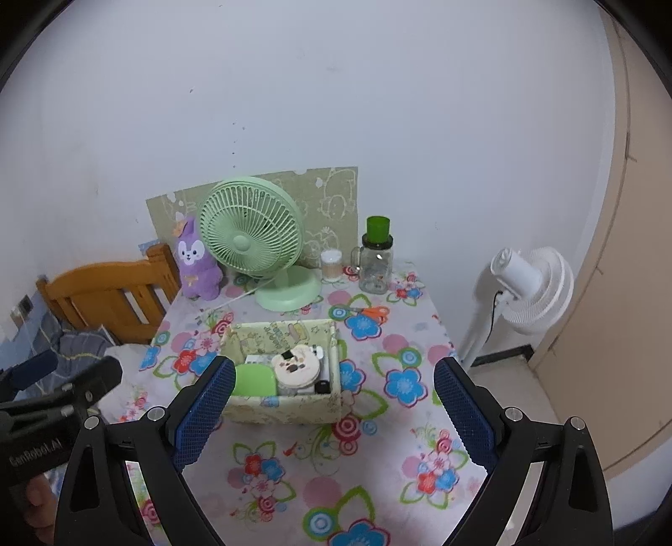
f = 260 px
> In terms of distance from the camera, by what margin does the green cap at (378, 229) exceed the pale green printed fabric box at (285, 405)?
21.5 cm.
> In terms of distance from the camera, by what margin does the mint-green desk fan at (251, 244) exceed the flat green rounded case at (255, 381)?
7.3 cm.
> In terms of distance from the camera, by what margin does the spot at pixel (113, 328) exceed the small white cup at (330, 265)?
15.6 cm.
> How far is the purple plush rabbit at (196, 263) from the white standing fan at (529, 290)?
95.5 cm.
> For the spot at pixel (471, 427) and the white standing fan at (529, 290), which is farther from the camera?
The white standing fan at (529, 290).
